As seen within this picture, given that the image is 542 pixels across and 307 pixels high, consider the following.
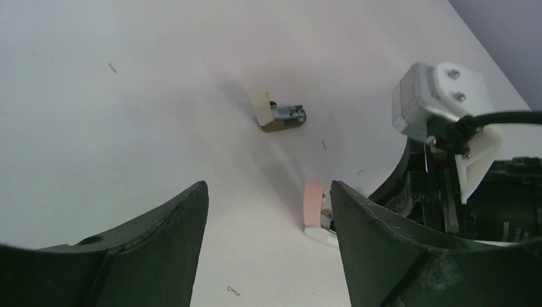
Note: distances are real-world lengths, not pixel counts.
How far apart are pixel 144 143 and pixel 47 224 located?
0.099 m

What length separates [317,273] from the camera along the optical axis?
27.6 cm

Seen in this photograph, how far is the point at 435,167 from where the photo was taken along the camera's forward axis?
0.580 ft

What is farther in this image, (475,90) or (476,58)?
(476,58)

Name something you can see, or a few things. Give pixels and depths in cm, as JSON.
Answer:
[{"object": "white table", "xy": [231, 291], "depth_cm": 24.1}, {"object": "dark grey mini stapler", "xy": [283, 117], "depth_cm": 31.5}]

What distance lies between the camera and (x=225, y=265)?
0.814 ft

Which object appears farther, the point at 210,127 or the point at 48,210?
the point at 210,127

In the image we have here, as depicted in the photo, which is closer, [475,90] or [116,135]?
[475,90]

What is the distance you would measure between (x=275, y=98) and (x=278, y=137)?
0.054 m

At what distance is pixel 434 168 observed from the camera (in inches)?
6.96

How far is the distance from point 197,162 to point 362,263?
8.35 inches

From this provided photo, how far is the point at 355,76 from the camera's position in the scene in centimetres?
41.9

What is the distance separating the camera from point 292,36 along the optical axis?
1.325 ft

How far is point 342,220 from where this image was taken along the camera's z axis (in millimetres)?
124

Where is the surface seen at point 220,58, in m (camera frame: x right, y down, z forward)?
(-0.066, -0.120, 0.340)

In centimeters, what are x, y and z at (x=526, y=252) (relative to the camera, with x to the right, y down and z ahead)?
(3.6, 1.4, 3.9)

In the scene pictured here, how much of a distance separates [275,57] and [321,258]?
25.9 cm

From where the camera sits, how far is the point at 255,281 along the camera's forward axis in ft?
0.827
